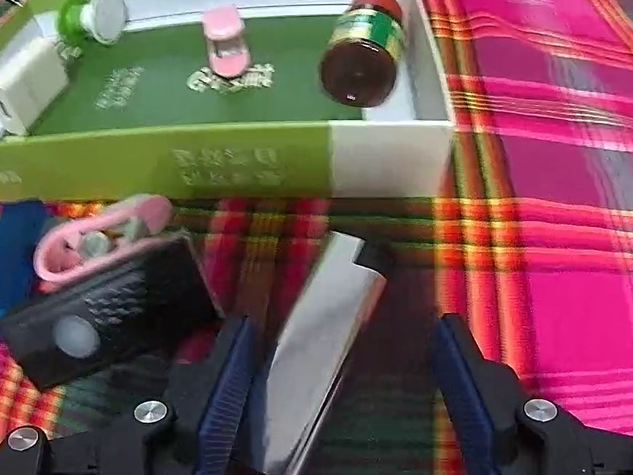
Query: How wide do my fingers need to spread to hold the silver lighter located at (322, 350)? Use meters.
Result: Around 0.019 m, I'd say.
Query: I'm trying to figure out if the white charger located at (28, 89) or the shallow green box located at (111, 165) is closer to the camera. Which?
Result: The shallow green box.
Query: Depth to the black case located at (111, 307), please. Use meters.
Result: Maybe 0.107 m.
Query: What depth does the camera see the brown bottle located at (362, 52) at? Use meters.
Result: Roughly 0.161 m.
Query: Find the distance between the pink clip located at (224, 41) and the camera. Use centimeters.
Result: That's 18.2 cm.
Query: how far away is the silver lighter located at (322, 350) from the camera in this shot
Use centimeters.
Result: That's 11.5 cm.
